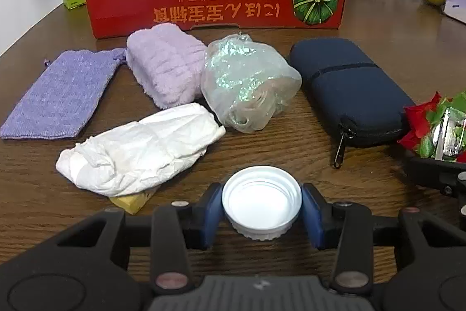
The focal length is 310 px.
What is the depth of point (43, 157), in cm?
18.5
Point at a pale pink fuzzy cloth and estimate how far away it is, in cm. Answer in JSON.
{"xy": [165, 58], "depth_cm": 21.6}
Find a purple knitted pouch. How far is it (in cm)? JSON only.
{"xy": [62, 101], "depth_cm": 23.4}
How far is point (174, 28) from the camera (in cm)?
26.0
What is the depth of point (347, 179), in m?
0.19
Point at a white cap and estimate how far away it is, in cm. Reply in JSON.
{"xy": [261, 198], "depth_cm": 14.8}
